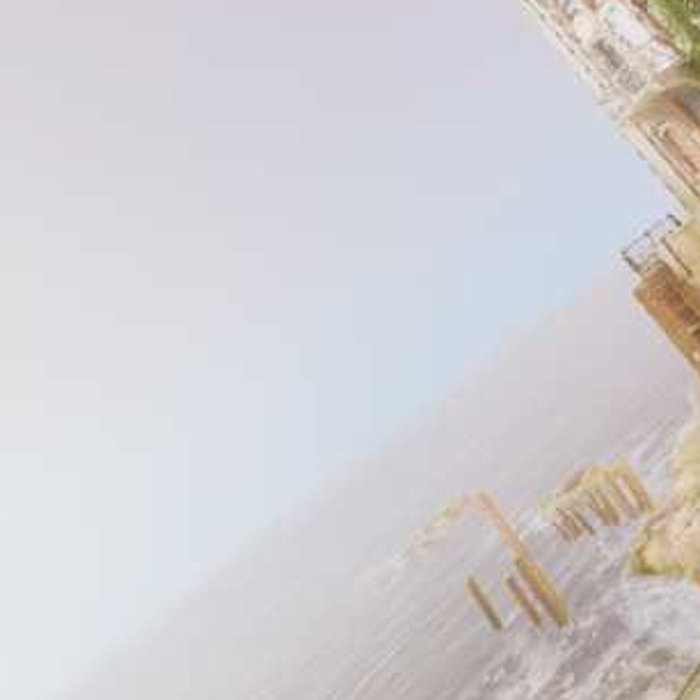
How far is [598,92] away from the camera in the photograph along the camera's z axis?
27.1 metres

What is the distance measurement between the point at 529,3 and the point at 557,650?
2483 cm

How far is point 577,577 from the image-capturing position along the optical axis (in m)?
33.1

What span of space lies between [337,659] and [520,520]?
15.6m

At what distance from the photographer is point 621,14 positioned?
2327 centimetres

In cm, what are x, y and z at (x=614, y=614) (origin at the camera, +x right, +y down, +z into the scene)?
(971, 922, 2724)

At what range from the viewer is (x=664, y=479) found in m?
35.6

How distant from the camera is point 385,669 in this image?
43006 millimetres

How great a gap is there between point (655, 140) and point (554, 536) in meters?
21.3

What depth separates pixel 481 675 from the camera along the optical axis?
104 feet

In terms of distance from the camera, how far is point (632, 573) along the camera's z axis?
85.0 feet

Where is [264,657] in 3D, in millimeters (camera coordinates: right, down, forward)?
(-7398, 28558, 77578)

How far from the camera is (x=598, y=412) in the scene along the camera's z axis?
63050mm

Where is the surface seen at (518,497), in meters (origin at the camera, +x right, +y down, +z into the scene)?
(13.13, 10.64, 56.67)

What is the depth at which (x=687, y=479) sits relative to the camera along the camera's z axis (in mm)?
26526

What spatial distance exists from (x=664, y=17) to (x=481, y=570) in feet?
112

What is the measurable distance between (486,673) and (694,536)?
1260 centimetres
